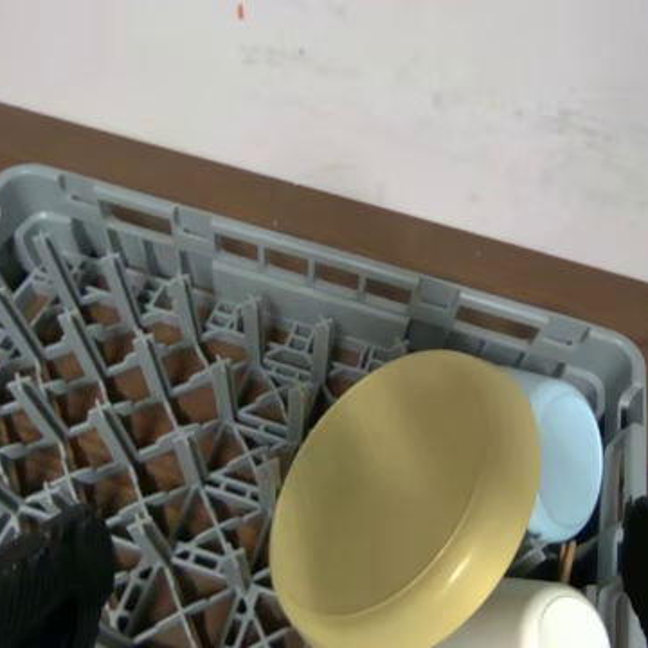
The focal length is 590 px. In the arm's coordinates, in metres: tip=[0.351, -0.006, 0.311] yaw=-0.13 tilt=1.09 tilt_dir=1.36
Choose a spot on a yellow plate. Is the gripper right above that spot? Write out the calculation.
Yellow plate: at (405, 501)
Going straight down, the gripper lands: below the image
Gap right in the image ≈ 0.052 m
Gap up in the image ≈ 0.073 m
Image right, in the arm's axes = (cos(yaw), sin(yaw)) = (cos(-0.13), sin(-0.13)) = (0.992, -0.130)
Image up, in the arm's axes = (-sin(yaw), cos(yaw)) = (0.130, 0.992)
Move = gap right × image right + gap up × image up = 0.052 × (0.992, -0.130) + 0.073 × (0.130, 0.992) = (0.061, 0.066) m
Goal = tip + move = (0.351, -0.006) + (0.061, 0.066) = (0.412, 0.060) m
Length of the move = √(0.061² + 0.066²) = 0.090 m
Lined up (within 0.02 m)? 0.090 ≥ 0.02, so no
